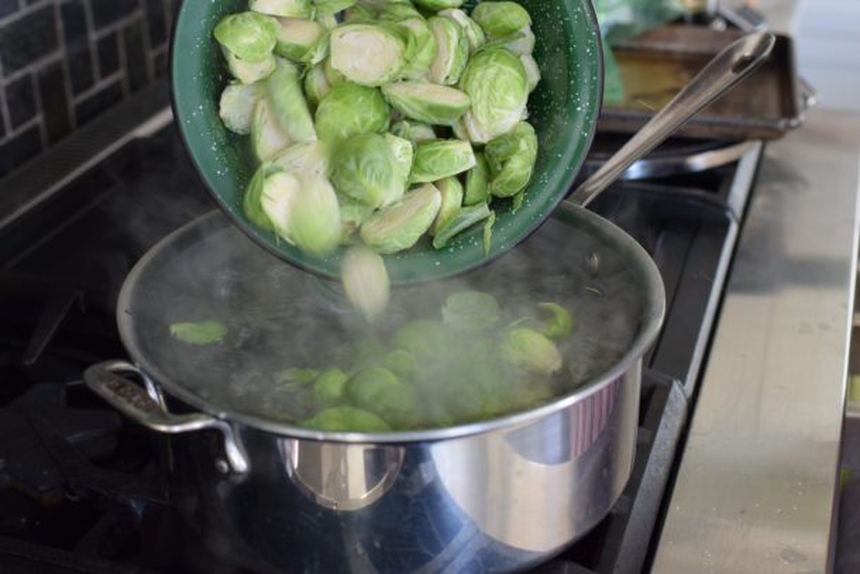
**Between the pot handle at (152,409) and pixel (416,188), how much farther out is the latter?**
around 5.8 inches

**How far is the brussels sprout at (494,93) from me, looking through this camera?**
around 34.4 inches

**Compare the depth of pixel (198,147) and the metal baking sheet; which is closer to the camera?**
pixel (198,147)

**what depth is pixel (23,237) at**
around 42.2 inches

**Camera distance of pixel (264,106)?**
around 34.3 inches

